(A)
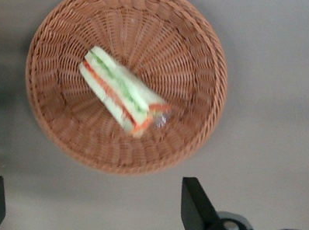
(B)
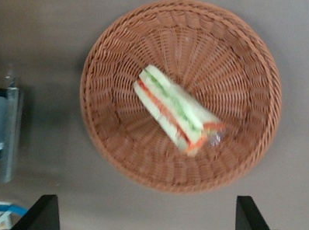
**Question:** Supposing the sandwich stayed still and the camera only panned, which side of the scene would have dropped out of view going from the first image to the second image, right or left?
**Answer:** Right

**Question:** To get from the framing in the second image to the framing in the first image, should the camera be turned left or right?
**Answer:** Right

